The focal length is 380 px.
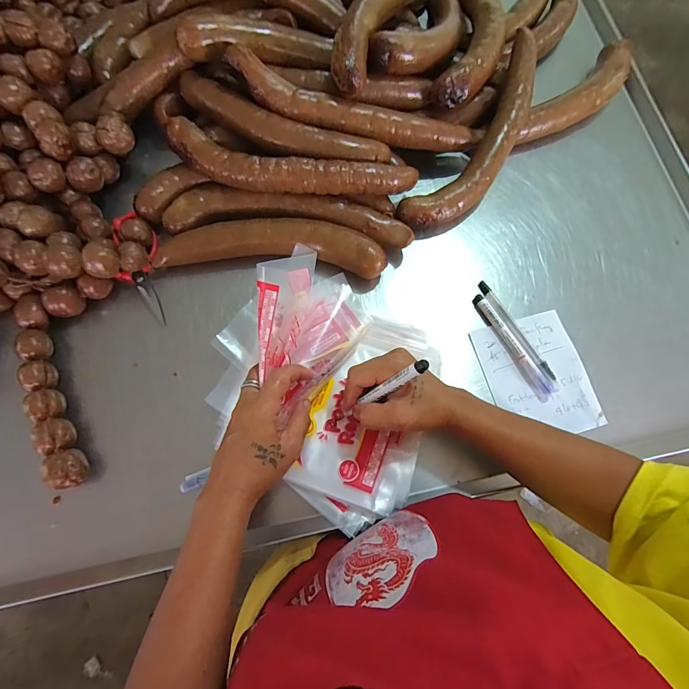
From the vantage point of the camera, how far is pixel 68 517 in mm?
377

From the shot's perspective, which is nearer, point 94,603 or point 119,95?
point 119,95

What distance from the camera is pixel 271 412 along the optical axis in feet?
1.082

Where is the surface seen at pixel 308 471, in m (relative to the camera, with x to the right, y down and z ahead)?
(-0.035, 0.126, 0.374)

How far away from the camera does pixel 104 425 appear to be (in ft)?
1.342

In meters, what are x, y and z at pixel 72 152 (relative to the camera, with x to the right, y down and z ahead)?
(-0.306, -0.216, 0.426)

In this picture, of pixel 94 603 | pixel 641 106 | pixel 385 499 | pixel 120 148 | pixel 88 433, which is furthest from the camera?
pixel 94 603

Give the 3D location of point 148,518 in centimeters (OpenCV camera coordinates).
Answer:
(-20.3, 18.0, 39.1)

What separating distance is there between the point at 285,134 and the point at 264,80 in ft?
0.192

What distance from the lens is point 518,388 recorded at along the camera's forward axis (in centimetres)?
41.8

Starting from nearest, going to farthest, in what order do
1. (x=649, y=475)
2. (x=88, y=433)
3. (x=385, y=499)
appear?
(x=649, y=475)
(x=385, y=499)
(x=88, y=433)

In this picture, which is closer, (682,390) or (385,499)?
(385,499)

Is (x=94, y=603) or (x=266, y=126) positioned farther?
(x=94, y=603)

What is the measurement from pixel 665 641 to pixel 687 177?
0.567m

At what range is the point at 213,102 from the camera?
435 millimetres

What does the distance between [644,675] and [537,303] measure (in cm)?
36.4

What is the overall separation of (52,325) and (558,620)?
0.528 metres

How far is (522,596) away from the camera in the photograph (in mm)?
198

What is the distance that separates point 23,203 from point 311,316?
350 millimetres

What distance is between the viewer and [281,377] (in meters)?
0.344

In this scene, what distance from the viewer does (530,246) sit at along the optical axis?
1.536 feet

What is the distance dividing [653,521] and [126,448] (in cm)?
48.2

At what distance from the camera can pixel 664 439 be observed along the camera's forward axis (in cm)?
42.4
